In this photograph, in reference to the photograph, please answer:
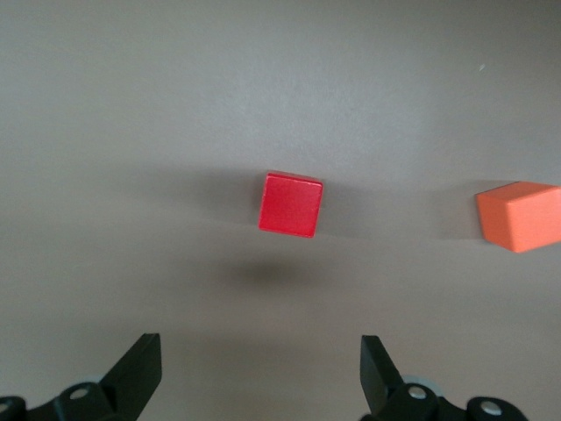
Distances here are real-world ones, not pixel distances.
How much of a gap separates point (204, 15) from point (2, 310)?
36.0 centimetres

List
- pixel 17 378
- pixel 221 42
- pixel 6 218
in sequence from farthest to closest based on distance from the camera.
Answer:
1. pixel 17 378
2. pixel 6 218
3. pixel 221 42

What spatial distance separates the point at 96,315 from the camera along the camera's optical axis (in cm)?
35.4

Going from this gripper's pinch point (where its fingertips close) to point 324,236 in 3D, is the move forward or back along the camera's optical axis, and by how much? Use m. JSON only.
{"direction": "forward", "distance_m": 0.179}

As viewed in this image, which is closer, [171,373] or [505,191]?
[505,191]

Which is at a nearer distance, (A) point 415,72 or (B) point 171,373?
(A) point 415,72

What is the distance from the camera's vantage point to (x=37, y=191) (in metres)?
0.329

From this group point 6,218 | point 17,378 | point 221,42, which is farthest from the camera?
point 17,378

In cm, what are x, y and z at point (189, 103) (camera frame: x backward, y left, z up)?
(-31.6, 8.7, 10.4)

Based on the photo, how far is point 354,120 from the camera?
323mm

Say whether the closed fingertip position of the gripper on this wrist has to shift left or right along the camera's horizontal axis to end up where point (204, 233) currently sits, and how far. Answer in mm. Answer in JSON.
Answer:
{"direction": "left", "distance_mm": 68}

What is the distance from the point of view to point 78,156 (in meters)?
0.323

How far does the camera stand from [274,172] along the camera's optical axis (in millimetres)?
331

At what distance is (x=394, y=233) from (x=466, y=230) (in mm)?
74

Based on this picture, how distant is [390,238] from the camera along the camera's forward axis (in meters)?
0.345

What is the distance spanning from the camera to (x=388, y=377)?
0.115 meters

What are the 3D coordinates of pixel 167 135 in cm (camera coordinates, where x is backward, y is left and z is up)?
(-32.2, 11.0, 7.5)

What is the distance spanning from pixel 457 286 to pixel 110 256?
1.181 feet

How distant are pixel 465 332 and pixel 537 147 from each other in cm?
20.4

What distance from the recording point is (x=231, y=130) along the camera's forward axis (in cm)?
32.2

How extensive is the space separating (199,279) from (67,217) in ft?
0.469

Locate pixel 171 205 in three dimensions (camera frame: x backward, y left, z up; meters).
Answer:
(-0.334, 0.110, 0.009)

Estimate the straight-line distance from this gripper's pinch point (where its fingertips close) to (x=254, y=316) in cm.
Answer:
20.0

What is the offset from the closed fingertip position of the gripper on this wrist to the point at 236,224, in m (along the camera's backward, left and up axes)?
(-0.175, 0.036, 0.053)

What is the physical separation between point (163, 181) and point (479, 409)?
0.995 feet

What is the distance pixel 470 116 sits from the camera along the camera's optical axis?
1.062 feet
